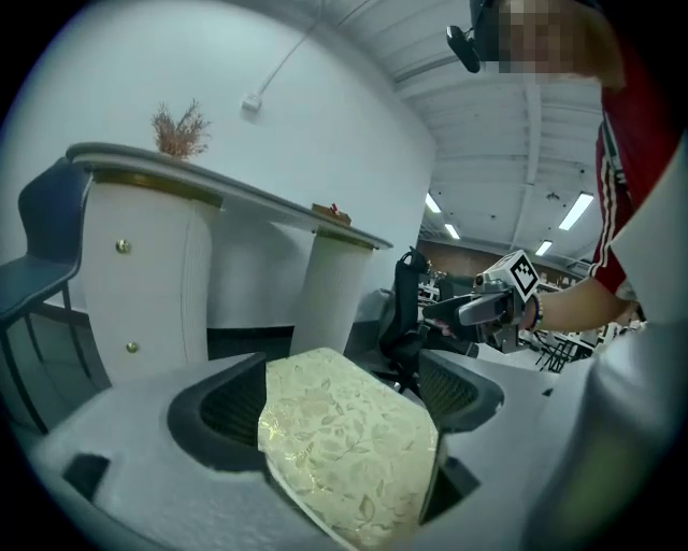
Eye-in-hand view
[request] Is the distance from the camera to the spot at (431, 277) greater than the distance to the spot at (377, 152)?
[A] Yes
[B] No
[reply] [A]
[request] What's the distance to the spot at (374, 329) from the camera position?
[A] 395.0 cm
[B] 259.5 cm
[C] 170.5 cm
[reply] [C]
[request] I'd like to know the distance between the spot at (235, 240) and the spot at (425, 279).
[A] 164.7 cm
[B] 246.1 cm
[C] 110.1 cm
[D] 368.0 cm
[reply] [D]
